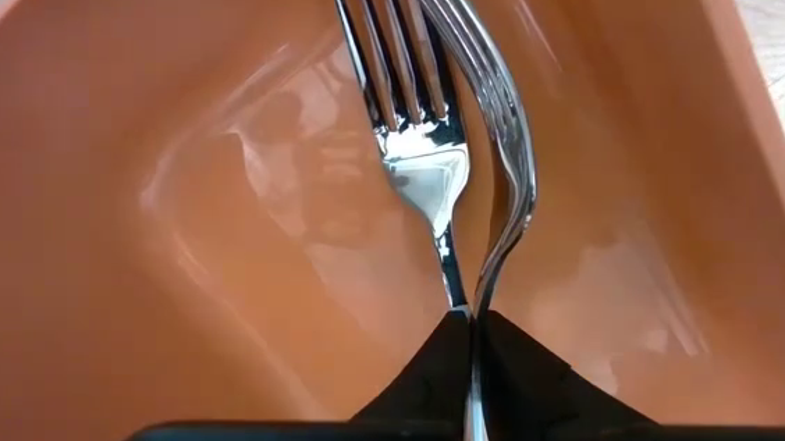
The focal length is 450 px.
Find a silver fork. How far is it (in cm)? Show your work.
Position in the image: (412, 106)
Edges: (381, 160), (464, 135)
Apparent size = √((464 - 381)² + (160 - 135)²) = 87 px
Actual size ≈ 2.0 cm
Distance = focal length × actual size / apparent size = 450 × 2.0 / 87 = 10.3 cm
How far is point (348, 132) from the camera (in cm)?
11.0
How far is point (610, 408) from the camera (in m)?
0.061
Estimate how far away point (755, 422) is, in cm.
12.8
